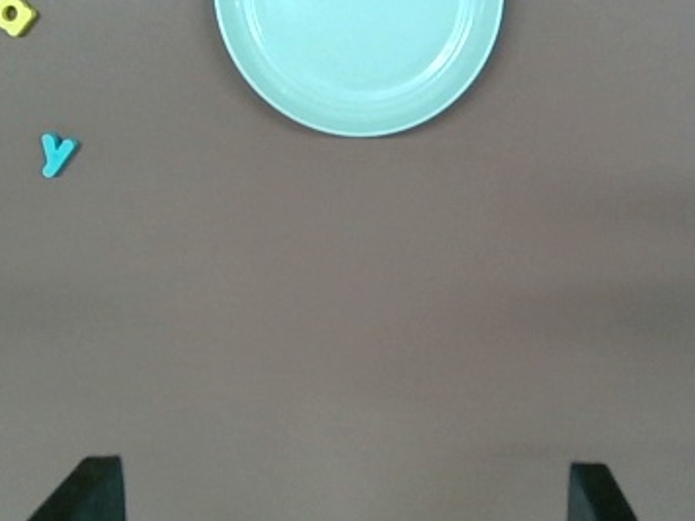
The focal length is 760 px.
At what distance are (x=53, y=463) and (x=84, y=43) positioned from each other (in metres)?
0.354

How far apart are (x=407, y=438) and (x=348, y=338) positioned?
10.3cm

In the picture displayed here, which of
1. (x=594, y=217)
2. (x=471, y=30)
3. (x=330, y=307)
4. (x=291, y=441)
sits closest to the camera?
(x=471, y=30)

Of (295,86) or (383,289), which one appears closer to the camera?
(295,86)

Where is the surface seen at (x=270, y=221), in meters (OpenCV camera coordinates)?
(-0.059, -0.031, 0.588)

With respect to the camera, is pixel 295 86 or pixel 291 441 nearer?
pixel 295 86

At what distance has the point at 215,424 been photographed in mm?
650

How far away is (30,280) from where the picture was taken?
61.5cm

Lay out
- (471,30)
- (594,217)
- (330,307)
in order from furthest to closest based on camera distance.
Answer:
(330,307)
(594,217)
(471,30)

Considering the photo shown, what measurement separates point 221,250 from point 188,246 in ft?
0.085

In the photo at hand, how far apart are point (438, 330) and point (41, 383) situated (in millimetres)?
328

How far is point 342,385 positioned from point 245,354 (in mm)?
83

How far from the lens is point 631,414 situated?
0.627 m

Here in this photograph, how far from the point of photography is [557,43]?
1.744ft

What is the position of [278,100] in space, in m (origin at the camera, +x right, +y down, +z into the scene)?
(-0.049, -0.115, 0.538)

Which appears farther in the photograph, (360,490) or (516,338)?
(360,490)

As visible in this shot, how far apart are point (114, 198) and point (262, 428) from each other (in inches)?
8.84

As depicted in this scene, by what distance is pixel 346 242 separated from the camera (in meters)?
0.591

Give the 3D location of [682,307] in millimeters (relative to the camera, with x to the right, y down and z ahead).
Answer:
(270, 38, 593)

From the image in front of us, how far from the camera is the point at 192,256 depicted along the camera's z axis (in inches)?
23.69

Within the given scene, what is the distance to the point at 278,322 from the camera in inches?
24.26

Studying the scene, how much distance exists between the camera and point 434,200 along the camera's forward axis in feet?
1.888

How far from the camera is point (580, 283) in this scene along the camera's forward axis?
0.592 m
